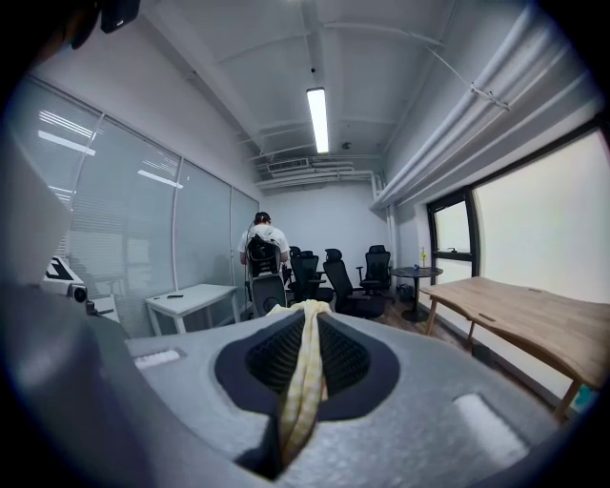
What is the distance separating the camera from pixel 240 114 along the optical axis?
194.8cm

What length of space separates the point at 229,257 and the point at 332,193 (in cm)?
281.0

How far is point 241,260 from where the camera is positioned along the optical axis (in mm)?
1524

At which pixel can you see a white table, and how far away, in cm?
(192, 299), 114.0 cm

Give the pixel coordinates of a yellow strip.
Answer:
(300, 381)

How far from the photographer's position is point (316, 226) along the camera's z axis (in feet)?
11.87

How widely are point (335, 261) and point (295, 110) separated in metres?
2.67

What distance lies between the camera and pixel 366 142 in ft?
9.14

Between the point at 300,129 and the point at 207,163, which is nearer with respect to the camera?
the point at 207,163

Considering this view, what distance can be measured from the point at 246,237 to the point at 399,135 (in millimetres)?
3202

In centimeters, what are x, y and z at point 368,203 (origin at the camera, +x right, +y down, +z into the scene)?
(154.8, -95.1, 344.1)

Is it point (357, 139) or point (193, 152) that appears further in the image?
point (357, 139)

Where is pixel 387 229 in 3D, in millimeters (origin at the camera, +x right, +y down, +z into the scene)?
(2001, -295, 3335)

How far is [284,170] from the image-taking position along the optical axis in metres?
3.16

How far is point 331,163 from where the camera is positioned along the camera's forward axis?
124.36 inches

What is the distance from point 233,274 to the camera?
100.03 inches

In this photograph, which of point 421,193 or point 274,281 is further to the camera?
point 421,193

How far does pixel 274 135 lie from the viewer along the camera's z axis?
8.625ft

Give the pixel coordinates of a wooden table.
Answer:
(533,323)

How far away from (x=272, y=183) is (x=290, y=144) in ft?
3.41

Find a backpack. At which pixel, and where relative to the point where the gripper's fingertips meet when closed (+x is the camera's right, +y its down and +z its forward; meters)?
[259,250], offset (-0.474, 0.040, 1.319)
